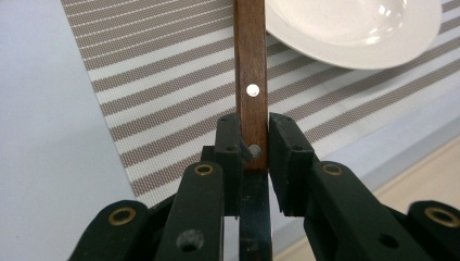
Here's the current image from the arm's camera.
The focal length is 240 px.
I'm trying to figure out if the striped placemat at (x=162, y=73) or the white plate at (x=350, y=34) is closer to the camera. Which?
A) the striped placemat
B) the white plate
A
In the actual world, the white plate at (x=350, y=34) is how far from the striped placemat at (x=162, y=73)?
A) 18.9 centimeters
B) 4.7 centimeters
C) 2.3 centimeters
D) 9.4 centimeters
A
